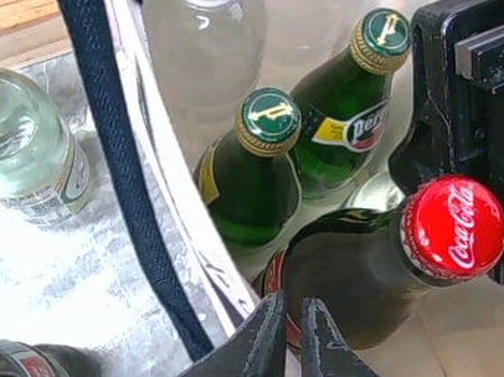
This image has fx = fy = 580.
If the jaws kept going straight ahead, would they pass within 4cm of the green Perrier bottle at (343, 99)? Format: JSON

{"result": false}

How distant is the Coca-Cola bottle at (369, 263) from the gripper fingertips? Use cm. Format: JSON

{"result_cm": 4.4}

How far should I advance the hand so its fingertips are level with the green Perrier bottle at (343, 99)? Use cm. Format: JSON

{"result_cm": 17.2}

